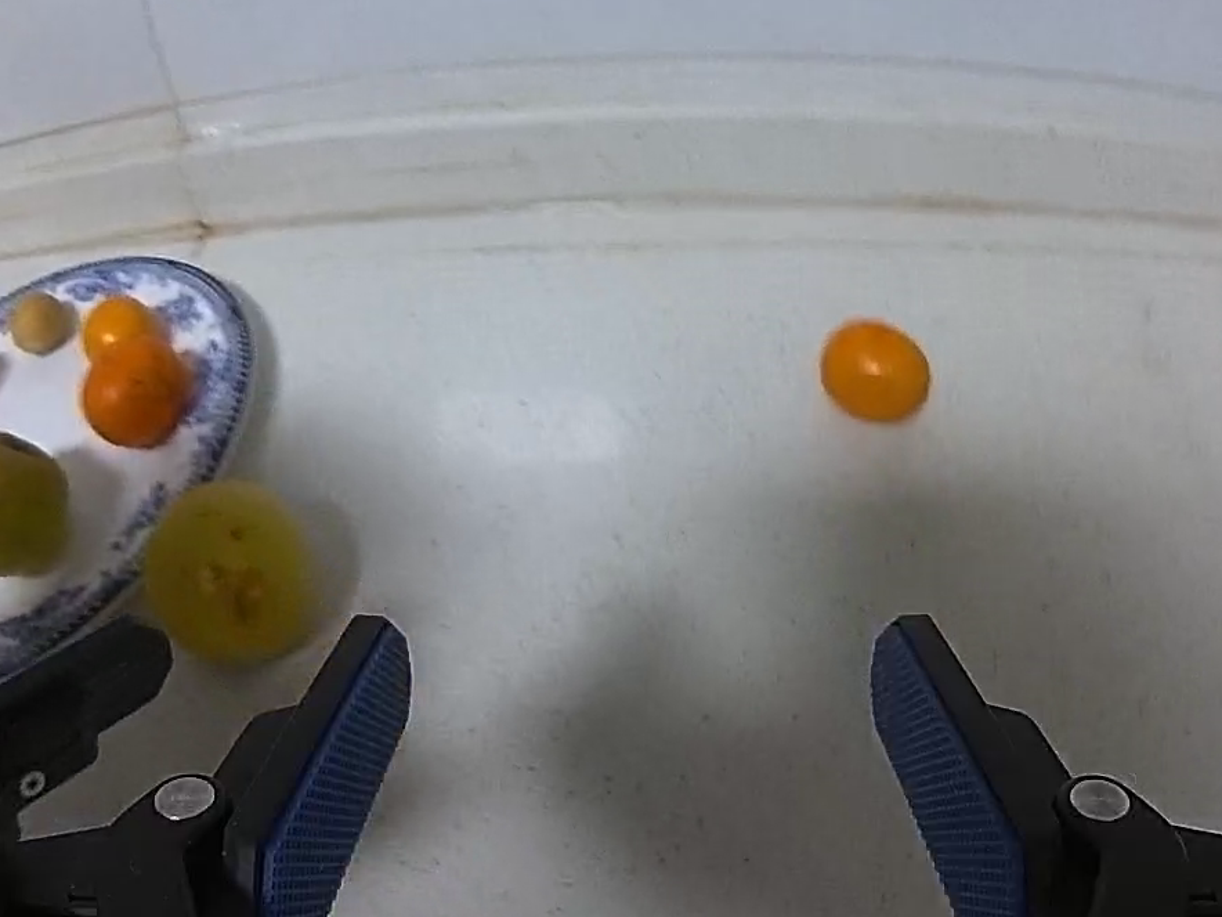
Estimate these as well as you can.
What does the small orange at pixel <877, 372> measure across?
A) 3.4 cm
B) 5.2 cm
A
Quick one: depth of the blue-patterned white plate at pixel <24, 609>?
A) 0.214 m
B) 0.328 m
A
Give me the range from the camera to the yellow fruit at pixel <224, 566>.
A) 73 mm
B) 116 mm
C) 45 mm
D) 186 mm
D
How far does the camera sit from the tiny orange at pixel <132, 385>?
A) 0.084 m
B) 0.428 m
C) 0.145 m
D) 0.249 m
D
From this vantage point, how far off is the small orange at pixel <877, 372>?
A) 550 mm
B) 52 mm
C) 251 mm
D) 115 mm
C
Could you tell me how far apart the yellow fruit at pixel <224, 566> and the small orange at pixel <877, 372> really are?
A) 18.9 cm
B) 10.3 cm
A
